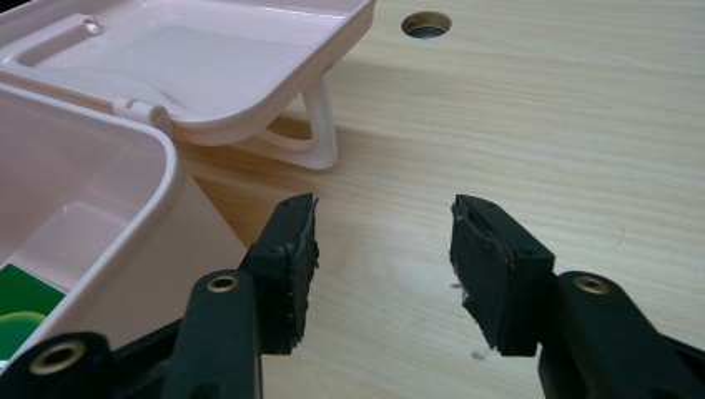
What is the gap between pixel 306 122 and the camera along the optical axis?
0.303m

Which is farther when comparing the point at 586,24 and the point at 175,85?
the point at 586,24

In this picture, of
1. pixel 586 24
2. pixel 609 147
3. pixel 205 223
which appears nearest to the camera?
pixel 205 223

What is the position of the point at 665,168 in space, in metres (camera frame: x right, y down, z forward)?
(0.209, -0.021, 0.237)

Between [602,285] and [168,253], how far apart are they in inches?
5.67

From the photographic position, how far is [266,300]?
0.074m

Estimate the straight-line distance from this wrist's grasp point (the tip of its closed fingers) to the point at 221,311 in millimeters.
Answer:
61

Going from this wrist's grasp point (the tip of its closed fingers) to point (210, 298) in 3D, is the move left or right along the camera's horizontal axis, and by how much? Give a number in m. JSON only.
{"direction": "left", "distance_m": 0.034}

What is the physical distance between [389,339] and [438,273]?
49 millimetres

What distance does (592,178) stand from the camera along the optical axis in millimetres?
240

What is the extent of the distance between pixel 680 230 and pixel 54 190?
0.419 metres

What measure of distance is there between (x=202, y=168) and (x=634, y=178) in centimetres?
31.2

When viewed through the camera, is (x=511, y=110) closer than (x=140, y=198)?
No

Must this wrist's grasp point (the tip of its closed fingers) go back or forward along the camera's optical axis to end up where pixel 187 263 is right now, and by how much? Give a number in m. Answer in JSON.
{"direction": "forward", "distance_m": 0.042}

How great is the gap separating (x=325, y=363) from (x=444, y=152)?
0.166 metres

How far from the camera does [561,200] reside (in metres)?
0.234

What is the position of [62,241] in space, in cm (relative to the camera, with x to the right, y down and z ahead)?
(-21.0, 3.0, 26.0)

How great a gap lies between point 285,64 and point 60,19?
16.4cm

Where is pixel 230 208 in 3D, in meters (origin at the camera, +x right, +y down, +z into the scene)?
(-0.088, 0.006, 0.264)

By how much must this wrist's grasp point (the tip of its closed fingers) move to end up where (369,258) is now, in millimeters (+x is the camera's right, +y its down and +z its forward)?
(3, 29, 117)

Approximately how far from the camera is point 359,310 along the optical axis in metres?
0.212

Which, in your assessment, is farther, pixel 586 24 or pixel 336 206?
pixel 586 24

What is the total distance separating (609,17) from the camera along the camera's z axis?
328 mm

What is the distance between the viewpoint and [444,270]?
0.718ft

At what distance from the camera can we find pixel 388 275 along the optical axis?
0.729ft

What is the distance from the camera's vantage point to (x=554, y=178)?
24.3 centimetres

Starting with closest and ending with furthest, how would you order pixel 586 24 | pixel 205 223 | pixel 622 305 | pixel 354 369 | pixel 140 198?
pixel 622 305 → pixel 205 223 → pixel 354 369 → pixel 140 198 → pixel 586 24
